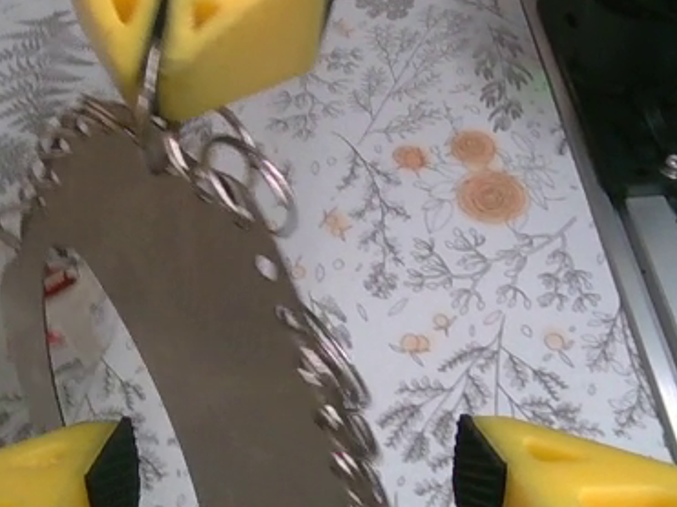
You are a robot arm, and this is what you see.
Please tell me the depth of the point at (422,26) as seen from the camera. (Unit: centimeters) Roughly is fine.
52 cm.
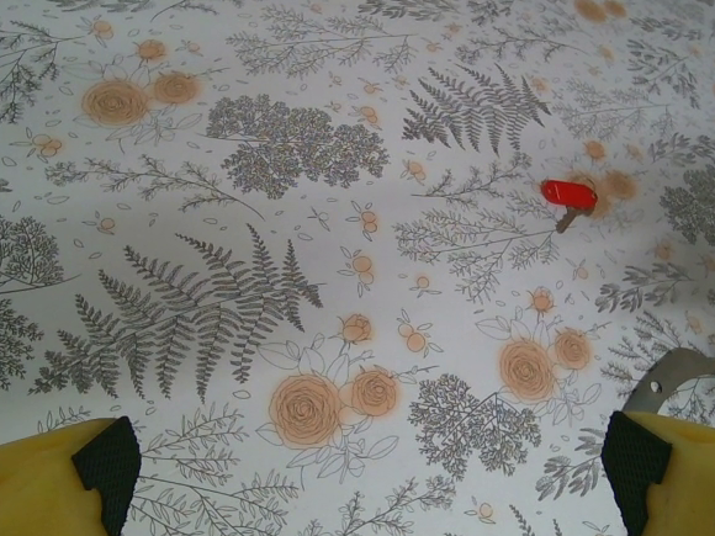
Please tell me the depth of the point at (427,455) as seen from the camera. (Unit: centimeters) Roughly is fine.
28 cm.
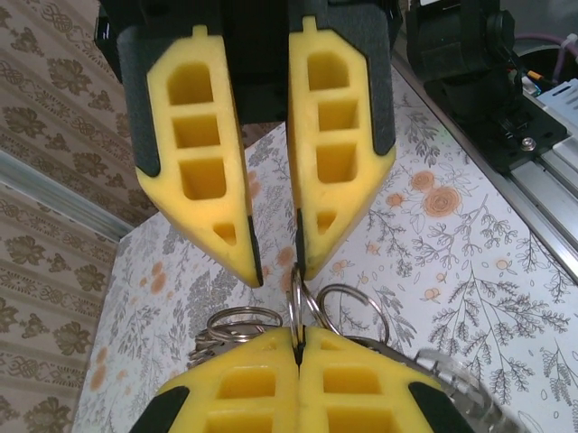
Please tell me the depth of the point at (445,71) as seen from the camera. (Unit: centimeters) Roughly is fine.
34 cm.
